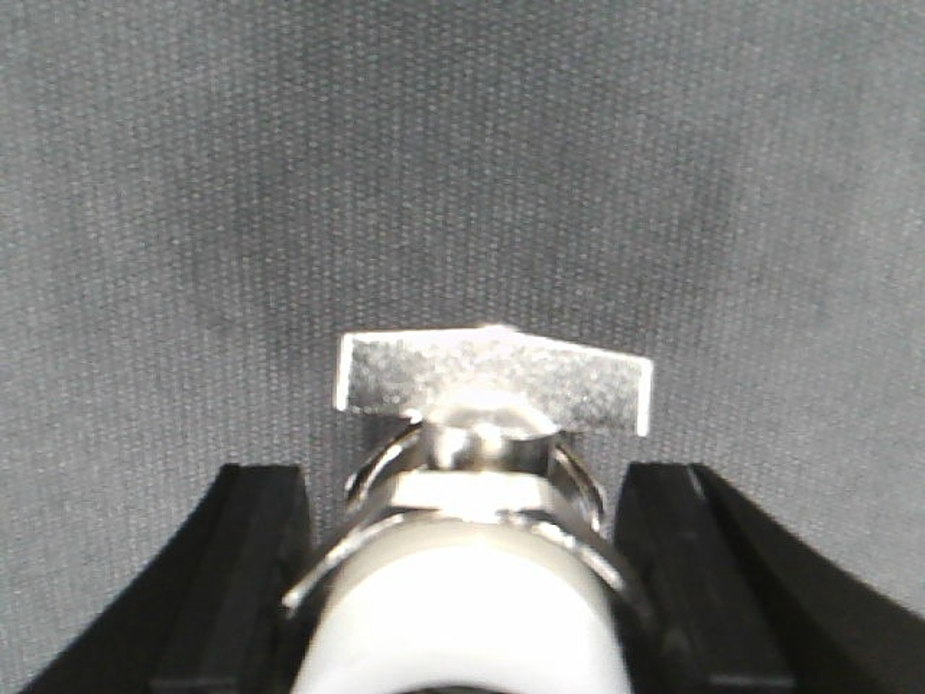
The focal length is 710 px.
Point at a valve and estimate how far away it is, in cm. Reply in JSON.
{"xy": [463, 609], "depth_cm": 7.8}
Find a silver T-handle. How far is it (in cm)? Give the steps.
Pixel: (492, 376)
Endpoints: (336, 362), (650, 389)
Apparent size = √((650 - 336)² + (389 - 362)²) = 315 px
Real size ≈ 5.0 cm
Distance from the camera = focal length · real size / apparent size = 710 · 5.0 / 315 = 11.3 cm
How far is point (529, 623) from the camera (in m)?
0.077
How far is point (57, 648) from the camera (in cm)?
18.7
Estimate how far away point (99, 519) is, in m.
0.178
